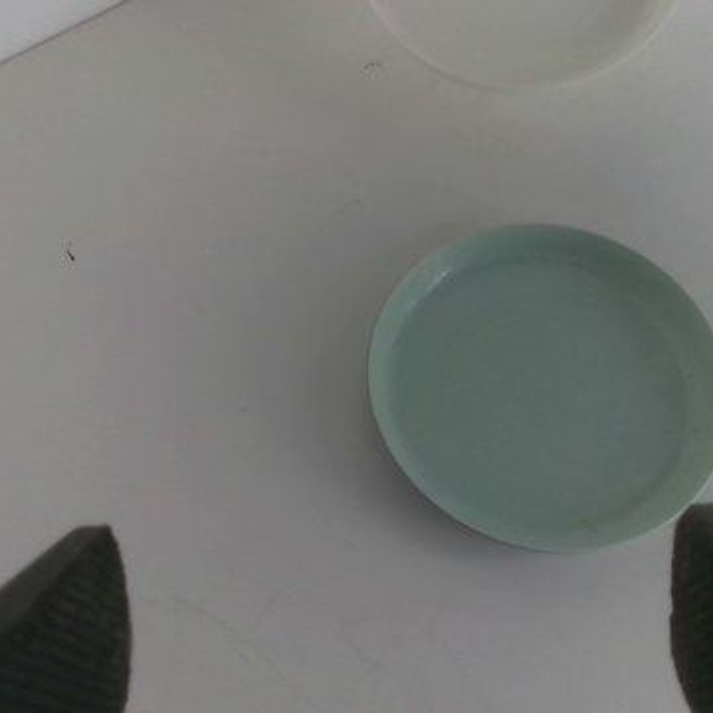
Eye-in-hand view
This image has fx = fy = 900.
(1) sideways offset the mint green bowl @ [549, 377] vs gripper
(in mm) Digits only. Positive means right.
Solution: +91
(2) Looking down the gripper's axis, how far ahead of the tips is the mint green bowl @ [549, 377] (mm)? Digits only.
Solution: 352
